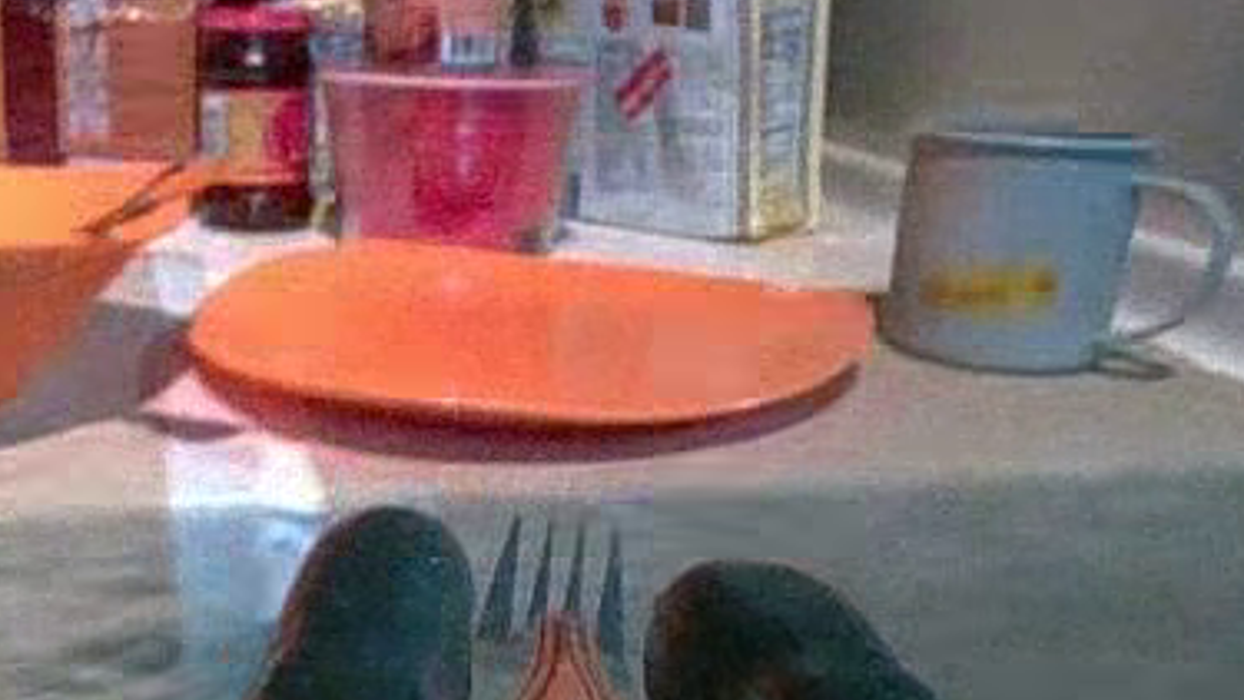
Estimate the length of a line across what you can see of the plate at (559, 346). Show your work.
Real span ≈ 19.7 cm
Opposite edges: (203, 308), (836, 376)
Span in the image = sqrt((836 - 203)^2 + (376 - 308)^2) = 637 px
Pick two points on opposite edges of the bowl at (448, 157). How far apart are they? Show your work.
Real span ≈ 10.4 cm
Opposite edges: (332, 156), (564, 159)
Span in the image = sqrt((564 - 332)^2 + (159 - 156)^2) = 232 px
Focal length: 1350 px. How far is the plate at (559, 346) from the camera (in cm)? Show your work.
Depth = focal length * real span / span in the image = 1350 * 19.7 / 637 = 41.8 cm
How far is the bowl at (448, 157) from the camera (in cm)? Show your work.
Depth = focal length * real span / span in the image = 1350 * 10.4 / 232 = 60.5 cm
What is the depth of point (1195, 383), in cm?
44.2
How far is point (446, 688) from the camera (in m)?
0.088
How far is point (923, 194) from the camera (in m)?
0.457
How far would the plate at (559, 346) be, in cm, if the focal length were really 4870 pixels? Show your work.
Depth = focal length * real span / span in the image = 4870 * 19.7 / 637 = 150.6 cm
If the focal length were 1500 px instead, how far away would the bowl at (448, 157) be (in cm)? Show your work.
Depth = focal length * real span / span in the image = 1500 * 10.4 / 232 = 67.2 cm
